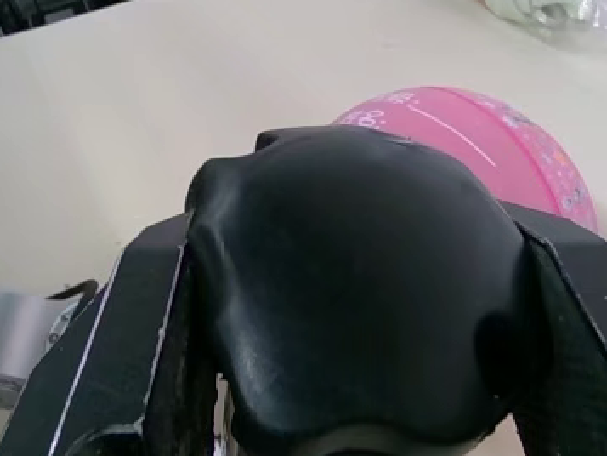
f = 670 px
### How much distance separates the camera from the spot at <145, 12> (centimeters)? Reply in plain English.
About 79.4 cm.

### Report the depth value at the spot at <135, 347>. In centimeters, please. Reply in plain English.
Depth: 6.4 cm.

### In this picture, how far from the camera is the spot at <400, 295> (centimeters)? Reply in plain English.
Approximately 6.9 cm.

### Need depth of the spot at <459, 111> from the camera. In centimeters, please. Reply in plain English.
Its depth is about 34.1 cm.

### I'd like the distance from the camera to the spot at <28, 392>. In centimeters, please. Reply in plain English.
Somewhere near 6.2 cm.

### What's the camera depth reading for the spot at <138, 324> (centimeters)? Reply in plain English.
6.6 cm.

### Looking at this photo, what's the depth of the spot at <374, 354> (centimeters)? Reply in plain English.
6.7 cm or so.

